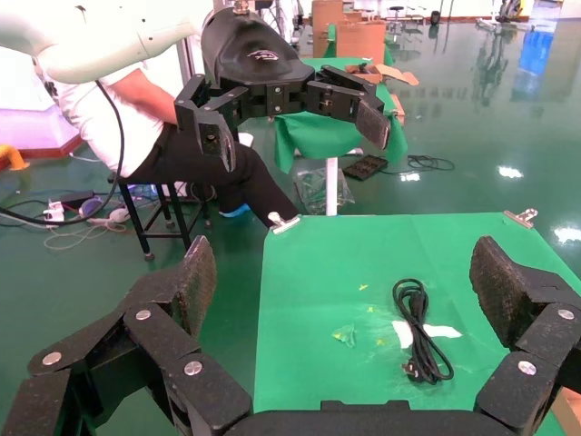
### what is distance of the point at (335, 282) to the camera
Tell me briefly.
0.733 m or so.

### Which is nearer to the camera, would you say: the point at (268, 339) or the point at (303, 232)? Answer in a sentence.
The closer one is the point at (268, 339).

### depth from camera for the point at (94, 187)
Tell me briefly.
Approximately 2.513 m.

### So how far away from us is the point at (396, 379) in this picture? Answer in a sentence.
The depth is 0.560 m.

